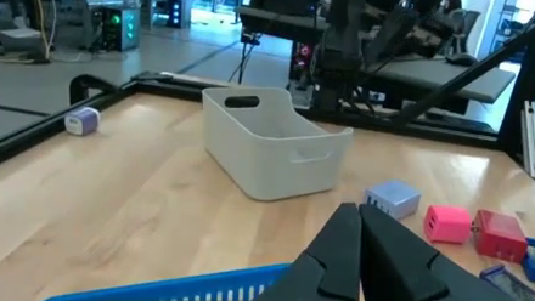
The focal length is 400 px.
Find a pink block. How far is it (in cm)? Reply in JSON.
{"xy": [446, 219], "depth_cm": 42.7}
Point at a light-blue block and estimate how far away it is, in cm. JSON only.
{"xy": [393, 194], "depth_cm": 46.5}
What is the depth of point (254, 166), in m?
0.44
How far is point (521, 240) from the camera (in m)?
0.41
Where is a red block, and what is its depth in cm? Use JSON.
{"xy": [501, 240], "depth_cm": 41.8}
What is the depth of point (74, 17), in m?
4.01
